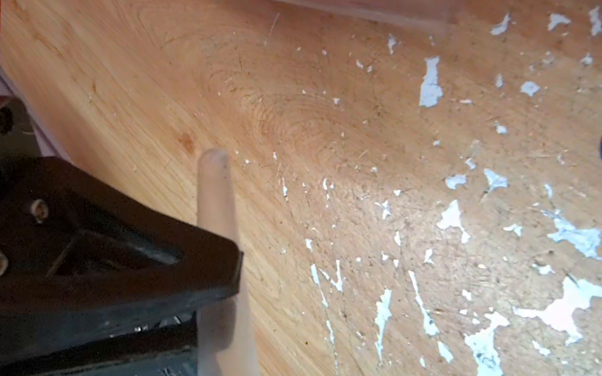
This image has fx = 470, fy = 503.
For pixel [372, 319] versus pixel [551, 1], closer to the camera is pixel [551, 1].
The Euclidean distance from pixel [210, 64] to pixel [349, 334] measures 17 cm.
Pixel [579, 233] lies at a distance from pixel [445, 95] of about 7 cm.
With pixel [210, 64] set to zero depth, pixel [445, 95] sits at -9 cm.
